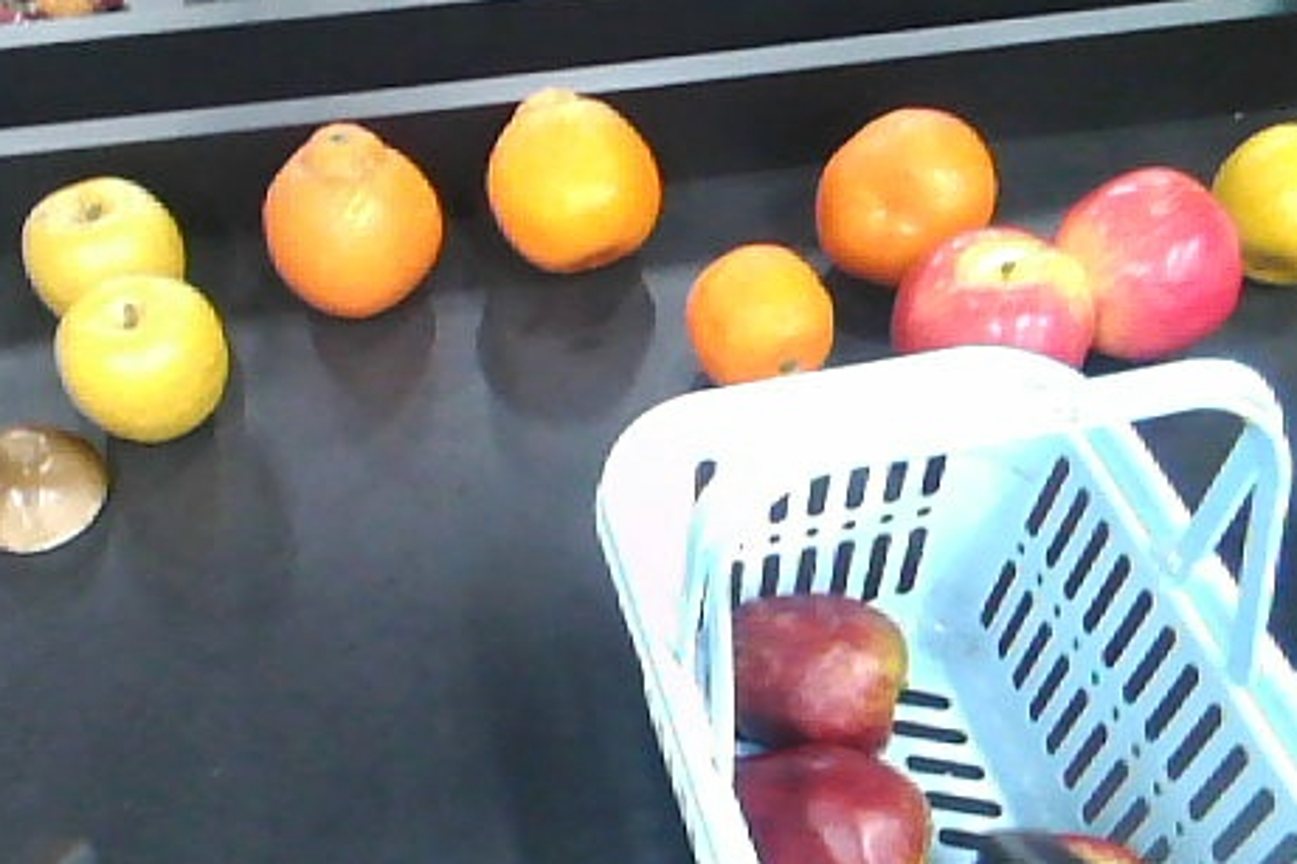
[request] Does the orange at pixel <353, 212> measure wider than 20 cm across? (yes/no)
[reply] no
[request] How far away does the orange at pixel <353, 212> sit from the point where this was shot?
[reply] 71.3 cm
